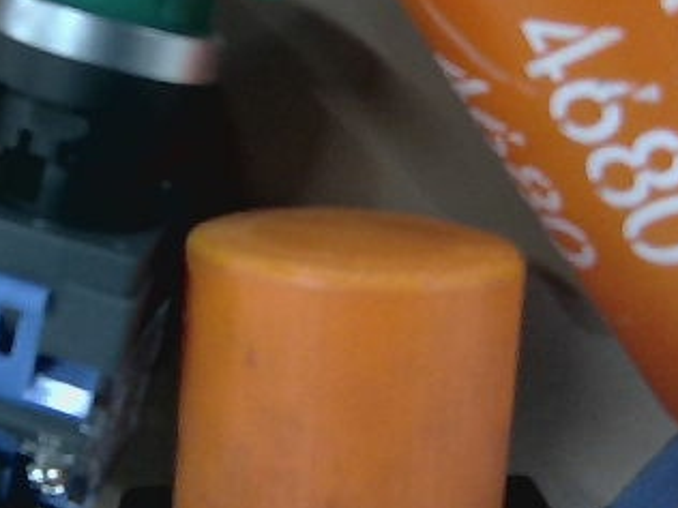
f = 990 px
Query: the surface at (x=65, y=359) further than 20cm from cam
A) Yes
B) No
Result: B
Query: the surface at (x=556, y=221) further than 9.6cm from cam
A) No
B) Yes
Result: B
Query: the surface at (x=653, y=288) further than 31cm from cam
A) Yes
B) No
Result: B
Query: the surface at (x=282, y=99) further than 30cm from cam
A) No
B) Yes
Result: A
